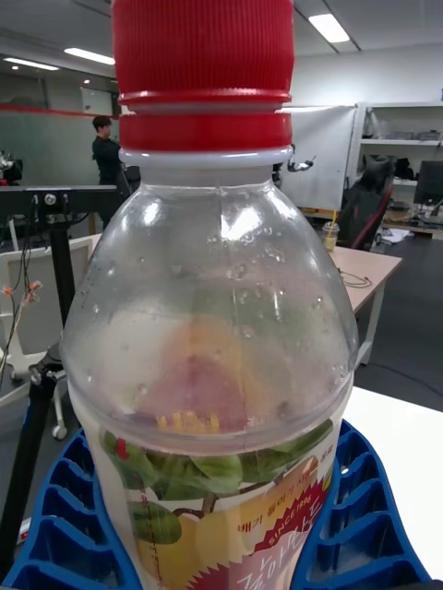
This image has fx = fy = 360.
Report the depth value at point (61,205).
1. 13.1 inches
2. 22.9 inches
2
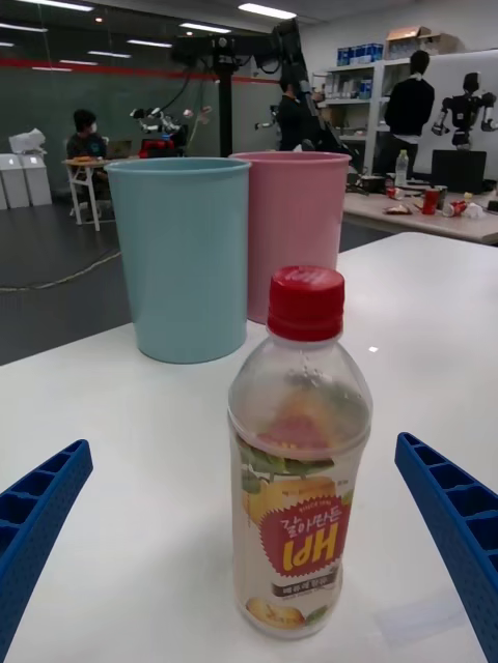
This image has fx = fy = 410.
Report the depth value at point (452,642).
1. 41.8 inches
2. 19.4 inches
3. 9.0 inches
3
